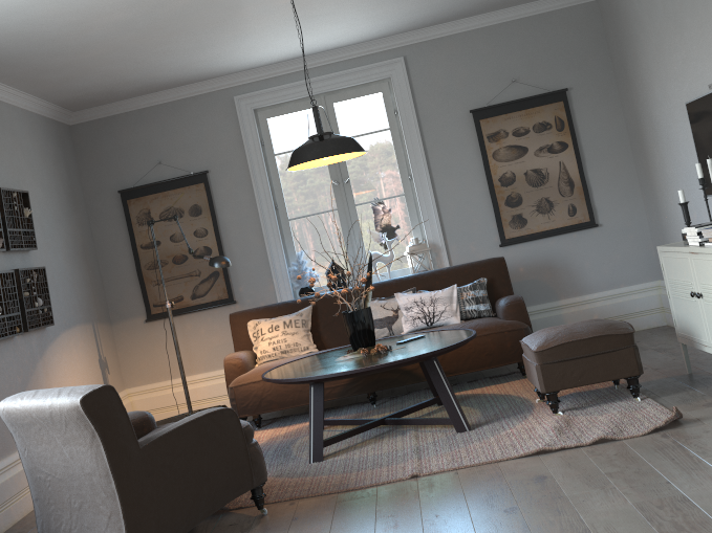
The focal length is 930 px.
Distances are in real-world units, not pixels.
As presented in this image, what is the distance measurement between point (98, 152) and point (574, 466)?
5109 millimetres

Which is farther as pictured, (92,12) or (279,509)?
(92,12)

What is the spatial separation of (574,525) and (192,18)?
150 inches

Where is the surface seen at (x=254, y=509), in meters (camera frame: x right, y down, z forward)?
(-0.49, 1.16, 4.47)

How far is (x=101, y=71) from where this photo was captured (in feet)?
21.3

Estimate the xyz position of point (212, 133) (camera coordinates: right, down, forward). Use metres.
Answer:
(-1.20, -1.11, 7.69)

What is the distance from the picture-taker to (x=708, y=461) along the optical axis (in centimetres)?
384

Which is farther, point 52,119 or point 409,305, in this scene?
point 52,119

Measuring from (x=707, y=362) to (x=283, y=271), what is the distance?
132 inches

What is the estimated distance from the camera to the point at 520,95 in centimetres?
759

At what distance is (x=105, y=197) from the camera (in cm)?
774

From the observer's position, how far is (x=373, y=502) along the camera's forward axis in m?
4.19

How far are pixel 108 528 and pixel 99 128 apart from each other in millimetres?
4673

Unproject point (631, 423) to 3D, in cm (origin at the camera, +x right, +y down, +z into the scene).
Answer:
(132, 75, 462)

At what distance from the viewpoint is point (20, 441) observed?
4176mm

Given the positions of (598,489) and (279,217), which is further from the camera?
(279,217)

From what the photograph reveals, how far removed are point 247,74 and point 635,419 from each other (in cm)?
438

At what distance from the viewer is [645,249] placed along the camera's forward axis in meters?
7.60

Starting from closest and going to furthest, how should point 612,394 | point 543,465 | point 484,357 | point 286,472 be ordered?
point 543,465, point 286,472, point 612,394, point 484,357

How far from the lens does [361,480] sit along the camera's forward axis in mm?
4568

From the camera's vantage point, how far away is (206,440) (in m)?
4.05

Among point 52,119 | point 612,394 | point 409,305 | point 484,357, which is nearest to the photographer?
point 612,394

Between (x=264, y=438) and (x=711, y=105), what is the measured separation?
3.43 metres
